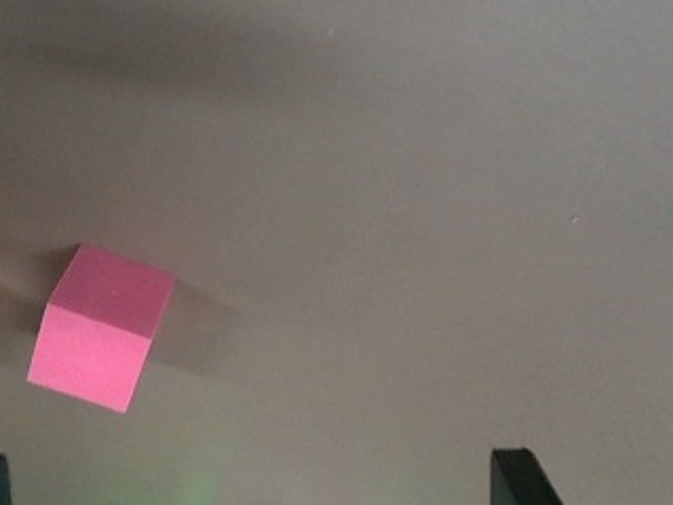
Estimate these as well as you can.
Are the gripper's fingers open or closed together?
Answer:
The gripper's fingers are open, with a wide gap between them.
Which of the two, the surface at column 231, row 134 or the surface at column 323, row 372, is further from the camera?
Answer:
the surface at column 323, row 372
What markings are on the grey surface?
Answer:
A few tiny pale specks
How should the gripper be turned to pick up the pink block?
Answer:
Rotate the gripper to match the block's tilt, then close the fingers on two opposite sides.
